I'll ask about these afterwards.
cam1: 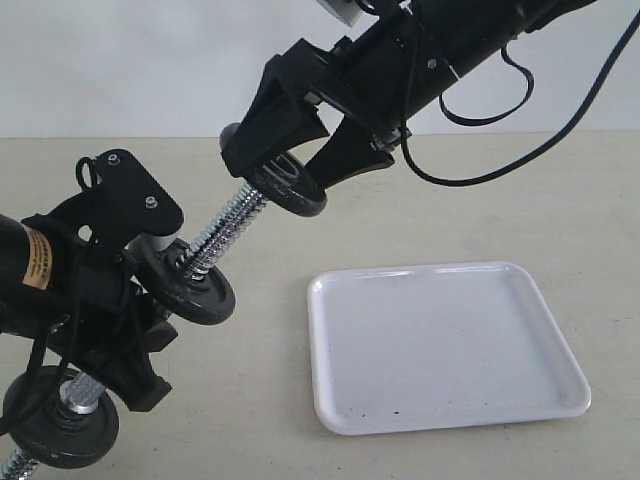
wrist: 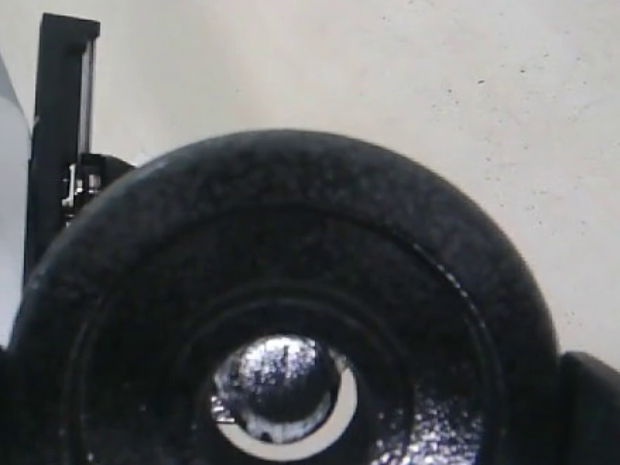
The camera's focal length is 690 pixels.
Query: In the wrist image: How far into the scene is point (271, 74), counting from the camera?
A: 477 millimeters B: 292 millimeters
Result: A
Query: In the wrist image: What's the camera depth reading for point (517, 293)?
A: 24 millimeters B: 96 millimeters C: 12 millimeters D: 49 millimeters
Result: B
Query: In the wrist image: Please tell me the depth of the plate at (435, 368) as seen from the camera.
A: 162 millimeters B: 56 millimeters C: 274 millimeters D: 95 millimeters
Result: D
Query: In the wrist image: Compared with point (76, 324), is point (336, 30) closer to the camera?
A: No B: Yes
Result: A
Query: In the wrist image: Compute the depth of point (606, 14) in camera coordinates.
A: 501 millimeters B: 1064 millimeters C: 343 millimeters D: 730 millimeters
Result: C
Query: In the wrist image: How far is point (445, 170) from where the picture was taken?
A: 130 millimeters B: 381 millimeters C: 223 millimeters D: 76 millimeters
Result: B
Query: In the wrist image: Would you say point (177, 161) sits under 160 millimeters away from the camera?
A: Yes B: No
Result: A
